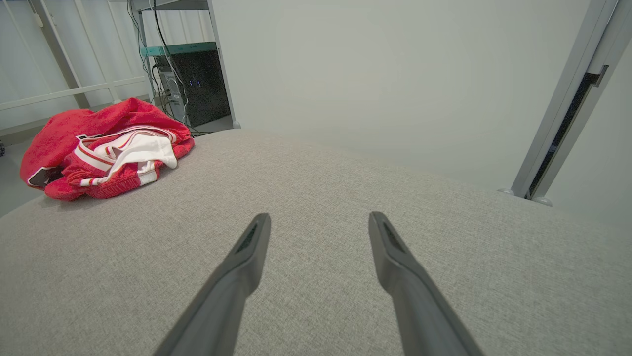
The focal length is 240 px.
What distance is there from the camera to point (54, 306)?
7.55 inches

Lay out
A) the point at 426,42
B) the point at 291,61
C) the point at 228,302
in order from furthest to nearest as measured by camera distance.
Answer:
the point at 291,61 → the point at 426,42 → the point at 228,302

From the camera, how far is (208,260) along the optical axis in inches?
8.38

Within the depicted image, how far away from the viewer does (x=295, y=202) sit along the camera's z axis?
0.277 m

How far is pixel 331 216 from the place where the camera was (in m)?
0.251

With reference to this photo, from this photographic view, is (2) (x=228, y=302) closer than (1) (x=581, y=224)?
Yes

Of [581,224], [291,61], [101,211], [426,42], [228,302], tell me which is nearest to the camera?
[228,302]

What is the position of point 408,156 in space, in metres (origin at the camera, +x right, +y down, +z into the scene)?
(0.244, -0.105, 0.643)

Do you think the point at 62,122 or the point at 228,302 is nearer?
the point at 228,302

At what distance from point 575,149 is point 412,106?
0.326m

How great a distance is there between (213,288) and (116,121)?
1.396 feet

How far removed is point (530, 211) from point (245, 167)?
14.12 inches

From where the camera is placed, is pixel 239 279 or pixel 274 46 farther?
pixel 274 46

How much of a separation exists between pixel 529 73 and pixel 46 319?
739 millimetres

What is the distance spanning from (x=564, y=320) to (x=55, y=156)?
0.548m

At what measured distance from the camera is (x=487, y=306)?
0.163 metres

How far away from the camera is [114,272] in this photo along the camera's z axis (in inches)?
8.34

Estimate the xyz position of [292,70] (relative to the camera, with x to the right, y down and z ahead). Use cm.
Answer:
(-7.1, -38.3, 73.8)

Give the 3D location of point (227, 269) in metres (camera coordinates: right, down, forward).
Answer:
(-0.028, 0.023, 0.078)

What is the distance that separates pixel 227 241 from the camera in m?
0.230

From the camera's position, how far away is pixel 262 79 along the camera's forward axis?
0.829m

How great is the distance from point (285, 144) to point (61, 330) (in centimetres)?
37.8

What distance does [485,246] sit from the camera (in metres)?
0.209
